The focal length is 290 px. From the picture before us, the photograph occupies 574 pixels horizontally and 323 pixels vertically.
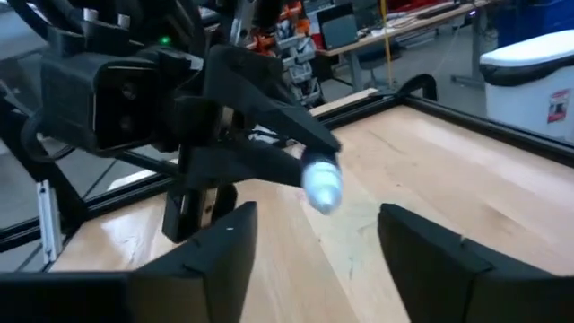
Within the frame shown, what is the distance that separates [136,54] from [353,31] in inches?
85.70

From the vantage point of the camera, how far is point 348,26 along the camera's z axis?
205.5 cm

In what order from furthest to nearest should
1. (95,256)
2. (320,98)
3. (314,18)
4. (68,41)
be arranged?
(320,98), (314,18), (95,256), (68,41)

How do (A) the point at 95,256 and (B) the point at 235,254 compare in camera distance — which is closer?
(B) the point at 235,254

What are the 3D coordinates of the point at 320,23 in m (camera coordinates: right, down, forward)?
(0.223, -0.980, 2.025)

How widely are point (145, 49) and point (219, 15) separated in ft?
0.16

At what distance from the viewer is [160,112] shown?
6.80 inches

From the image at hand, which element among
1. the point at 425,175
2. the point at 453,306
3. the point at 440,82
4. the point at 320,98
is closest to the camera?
the point at 453,306

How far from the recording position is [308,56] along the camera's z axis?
210.8 centimetres

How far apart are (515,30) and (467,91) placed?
1.891ft

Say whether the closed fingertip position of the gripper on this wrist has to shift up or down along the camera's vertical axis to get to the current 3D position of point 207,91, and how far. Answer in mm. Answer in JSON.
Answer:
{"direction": "up", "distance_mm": 57}

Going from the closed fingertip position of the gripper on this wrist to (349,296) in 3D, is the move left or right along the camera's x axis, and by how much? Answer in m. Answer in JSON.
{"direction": "right", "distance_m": 0.047}

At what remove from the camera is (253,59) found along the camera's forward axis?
163 mm

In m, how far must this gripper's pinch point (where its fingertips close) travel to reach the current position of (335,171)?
0.03

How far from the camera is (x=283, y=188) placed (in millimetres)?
481

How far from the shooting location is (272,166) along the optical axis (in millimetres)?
166

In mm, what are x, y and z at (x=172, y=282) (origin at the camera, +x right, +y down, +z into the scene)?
(-19, 19, 46)

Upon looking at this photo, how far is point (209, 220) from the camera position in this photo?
210 millimetres

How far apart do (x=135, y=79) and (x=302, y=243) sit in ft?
0.88

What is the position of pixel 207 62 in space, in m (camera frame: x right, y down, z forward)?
(-0.042, -0.053, 0.151)

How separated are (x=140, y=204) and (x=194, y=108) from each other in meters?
0.50

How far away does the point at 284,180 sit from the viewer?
0.16 m

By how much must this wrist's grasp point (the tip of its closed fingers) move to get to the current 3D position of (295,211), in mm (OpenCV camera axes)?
(-1, 50, 308)

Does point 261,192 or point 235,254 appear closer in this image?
point 235,254

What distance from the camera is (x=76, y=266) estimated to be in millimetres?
452
